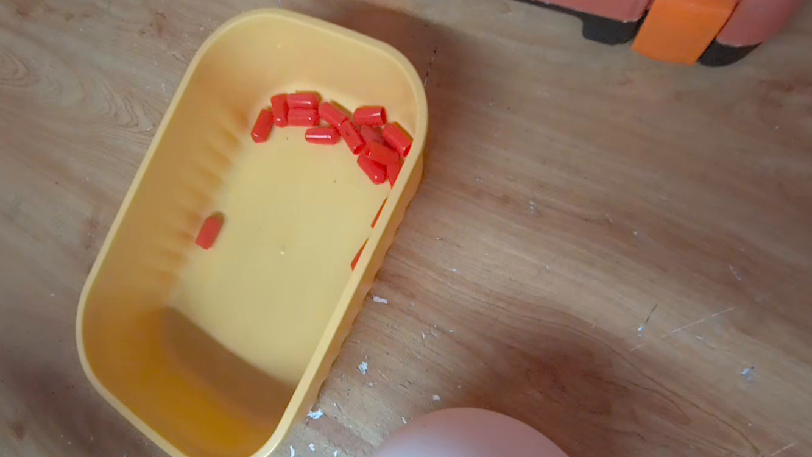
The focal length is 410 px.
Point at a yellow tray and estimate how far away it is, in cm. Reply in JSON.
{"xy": [210, 335], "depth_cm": 30.8}
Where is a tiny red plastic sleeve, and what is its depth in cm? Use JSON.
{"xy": [368, 114], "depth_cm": 28.3}
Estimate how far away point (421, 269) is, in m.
0.272
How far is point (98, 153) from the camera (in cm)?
37.0
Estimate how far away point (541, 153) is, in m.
0.261
